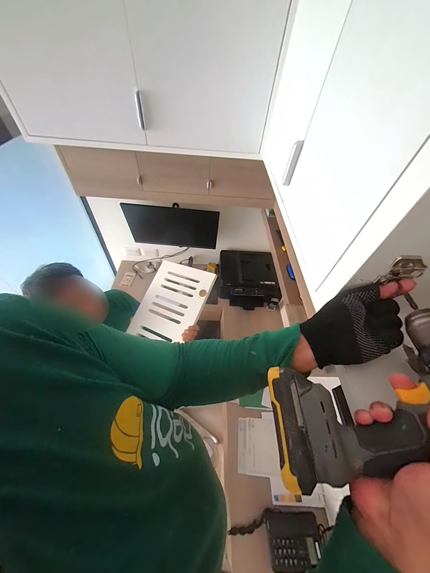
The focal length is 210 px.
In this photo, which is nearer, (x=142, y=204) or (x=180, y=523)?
(x=180, y=523)

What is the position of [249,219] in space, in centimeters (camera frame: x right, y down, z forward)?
(19.5, -38.0, 120.9)

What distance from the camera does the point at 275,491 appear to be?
898 mm

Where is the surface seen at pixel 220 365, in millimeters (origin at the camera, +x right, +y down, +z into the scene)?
(9, 121, 324)

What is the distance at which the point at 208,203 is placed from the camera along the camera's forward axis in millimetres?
1076

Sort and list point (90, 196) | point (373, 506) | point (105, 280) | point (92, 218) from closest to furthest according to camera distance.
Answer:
point (373, 506) → point (90, 196) → point (92, 218) → point (105, 280)

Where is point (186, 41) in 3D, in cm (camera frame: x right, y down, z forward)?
(-5.7, -48.8, 42.5)

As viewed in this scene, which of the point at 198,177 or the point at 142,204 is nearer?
the point at 198,177

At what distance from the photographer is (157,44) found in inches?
15.52

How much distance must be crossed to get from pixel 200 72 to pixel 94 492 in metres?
0.774

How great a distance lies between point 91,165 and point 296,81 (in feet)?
2.639

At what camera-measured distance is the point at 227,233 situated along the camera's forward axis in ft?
4.360

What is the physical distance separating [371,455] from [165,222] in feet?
4.221

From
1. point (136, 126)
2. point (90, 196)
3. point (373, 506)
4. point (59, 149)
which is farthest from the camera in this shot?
point (90, 196)

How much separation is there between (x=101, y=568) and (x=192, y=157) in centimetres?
94.1

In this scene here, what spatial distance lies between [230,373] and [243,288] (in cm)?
107.9

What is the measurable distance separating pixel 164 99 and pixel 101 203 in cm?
74.6

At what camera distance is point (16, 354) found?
0.530ft

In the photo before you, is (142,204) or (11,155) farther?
(142,204)

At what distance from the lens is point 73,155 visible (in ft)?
2.784

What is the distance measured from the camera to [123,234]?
1432mm

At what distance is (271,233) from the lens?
45.27 inches

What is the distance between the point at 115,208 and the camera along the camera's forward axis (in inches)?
46.49
